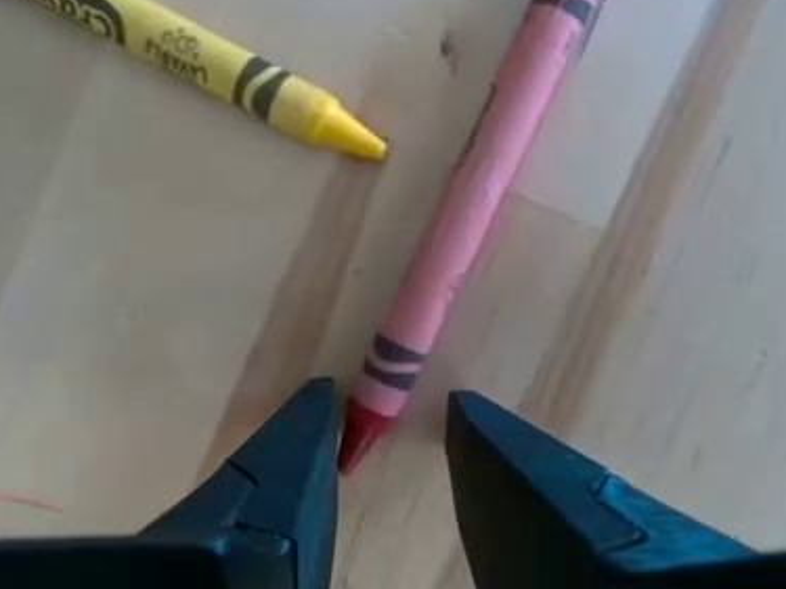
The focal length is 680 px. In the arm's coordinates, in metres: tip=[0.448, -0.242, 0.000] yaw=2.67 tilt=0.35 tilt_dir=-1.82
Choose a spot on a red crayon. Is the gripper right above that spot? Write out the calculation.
Red crayon: pixel (478, 191)
Spot straight below the gripper: (407, 412)
Offset right in the picture ≈ 0.011 m
Offset up in the picture ≈ 0.035 m
Picture right, in the arm's axes = (cos(yaw), sin(yaw)) = (cos(2.67), sin(2.67)) = (-0.891, 0.454)
Picture up, in the arm's axes = (-sin(yaw), cos(yaw)) = (-0.454, -0.891)
Move = offset right × picture right + offset up × picture up = 0.011 × (-0.891, 0.454) + 0.035 × (-0.454, -0.891) = (-0.026, -0.026) m
Goal = tip + move = (0.448, -0.242) + (-0.026, -0.026) = (0.422, -0.268) m
Length of the move = √((-0.026)² + (-0.026)²) = 0.037 m
Lined up (within 0.02 m)? 0.037 ≥ 0.02, so no
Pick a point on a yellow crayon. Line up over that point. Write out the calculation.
Yellow crayon: pixel (141, 34)
Spot straight below the gripper: (407, 412)
Offset right in the picture ≈ -0.043 m
Offset up in the picture ≈ 0.061 m
Picture right, in the arm's axes = (cos(yaw), sin(yaw)) = (cos(2.67), sin(2.67)) = (-0.891, 0.454)
Picture up, in the arm's axes = (-sin(yaw), cos(yaw)) = (-0.454, -0.891)
Move = offset right × picture right + offset up × picture up = -0.043 × (-0.891, 0.454) + 0.061 × (-0.454, -0.891) = (0.011, -0.074) m
Goal = tip + move = (0.448, -0.242) + (0.011, -0.074) = (0.459, -0.316) m
Length of the move = √(0.011² + (-0.074)²) = 0.075 m
Already lined up (within 0.02 m)? 0.075 ≥ 0.02, so no
